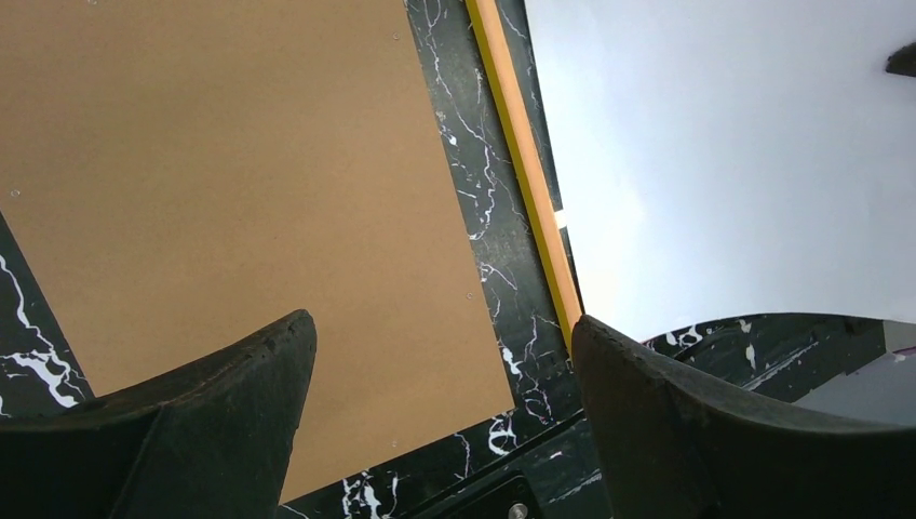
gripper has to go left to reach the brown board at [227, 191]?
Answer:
yes
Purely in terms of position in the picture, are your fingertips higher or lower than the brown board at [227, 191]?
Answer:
In the picture, the fingertips appear lower than the brown board at [227, 191].
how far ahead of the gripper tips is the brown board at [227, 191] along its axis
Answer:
The brown board at [227, 191]: 17.5 cm.
